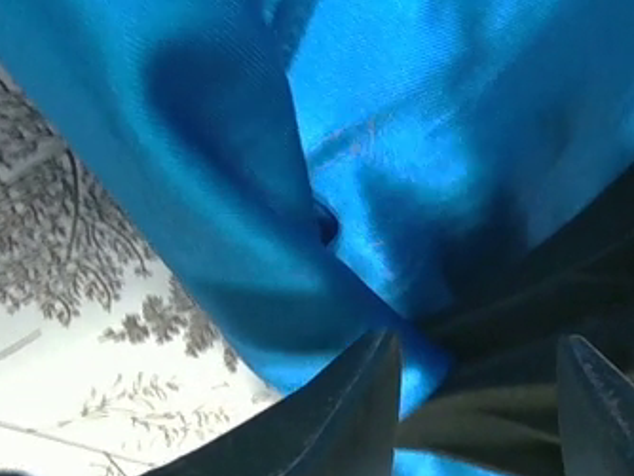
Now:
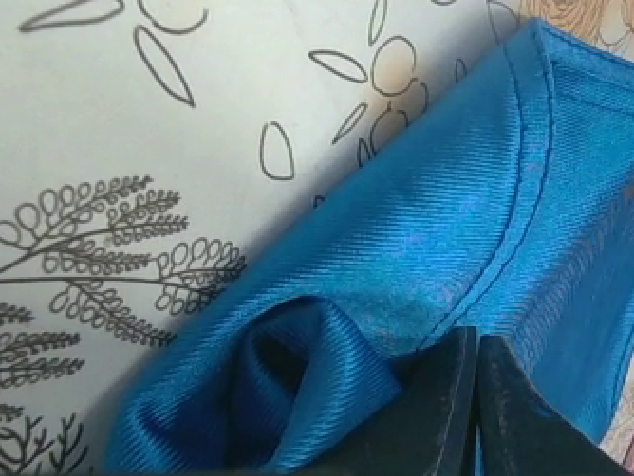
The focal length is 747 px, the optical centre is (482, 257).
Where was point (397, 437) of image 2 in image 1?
on the gripper
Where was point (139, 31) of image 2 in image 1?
out of view
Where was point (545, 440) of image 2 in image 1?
on the gripper
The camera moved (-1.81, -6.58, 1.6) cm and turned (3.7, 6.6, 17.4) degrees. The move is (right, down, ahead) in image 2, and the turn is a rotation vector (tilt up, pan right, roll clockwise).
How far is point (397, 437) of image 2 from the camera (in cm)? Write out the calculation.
Match in image 1: it moves with the camera, so can't triangulate
Depth ≈ 9.0 cm
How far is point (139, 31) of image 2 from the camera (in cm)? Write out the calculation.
Match in image 1: out of view, so can't triangulate
Depth ≈ 7.0 cm
